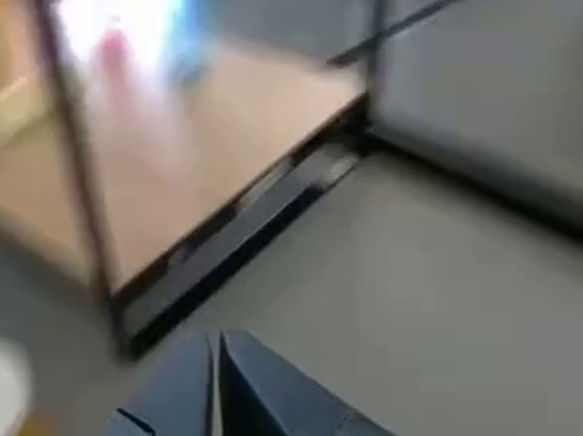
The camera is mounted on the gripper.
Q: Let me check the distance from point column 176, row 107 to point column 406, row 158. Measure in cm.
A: 13.5 cm
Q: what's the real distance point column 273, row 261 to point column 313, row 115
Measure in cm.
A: 8.2 cm
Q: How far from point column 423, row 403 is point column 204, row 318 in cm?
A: 10.3 cm
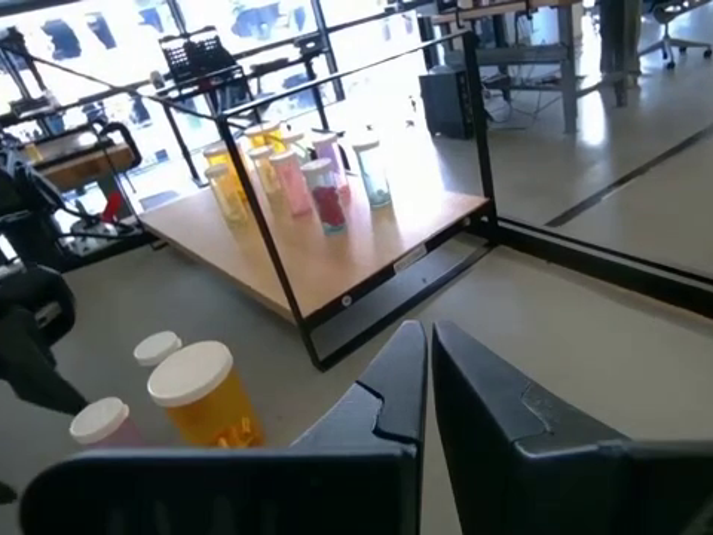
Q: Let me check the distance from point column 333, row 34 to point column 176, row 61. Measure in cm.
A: 117.3 cm
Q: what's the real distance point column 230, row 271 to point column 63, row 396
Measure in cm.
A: 15.2 cm
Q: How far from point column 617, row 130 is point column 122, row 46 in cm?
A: 316.6 cm
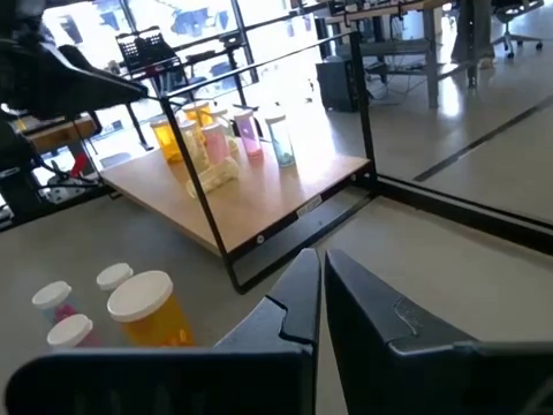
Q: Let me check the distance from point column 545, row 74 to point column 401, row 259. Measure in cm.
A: 361.6 cm
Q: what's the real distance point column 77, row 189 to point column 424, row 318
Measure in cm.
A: 71.9 cm
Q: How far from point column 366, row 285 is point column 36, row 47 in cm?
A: 33.3 cm
